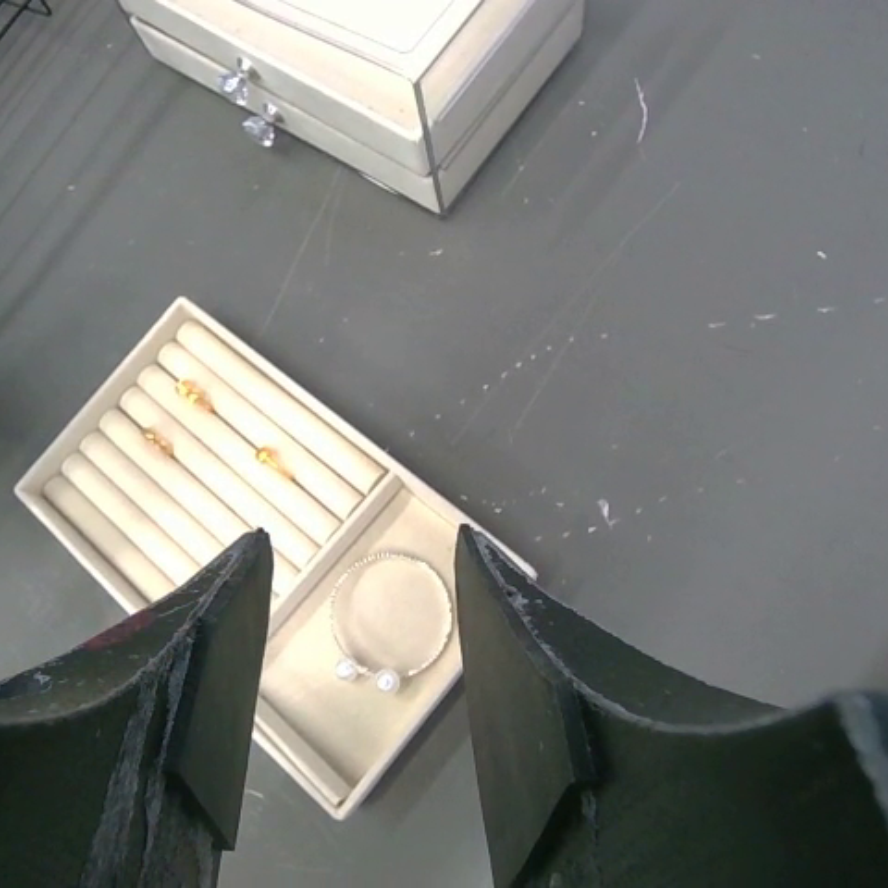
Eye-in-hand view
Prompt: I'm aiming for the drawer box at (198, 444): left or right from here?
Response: Left.

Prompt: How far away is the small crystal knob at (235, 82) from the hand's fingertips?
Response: Approximately 0.318 meters.

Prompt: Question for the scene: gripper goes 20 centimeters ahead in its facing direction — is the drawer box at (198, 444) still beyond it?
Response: No.

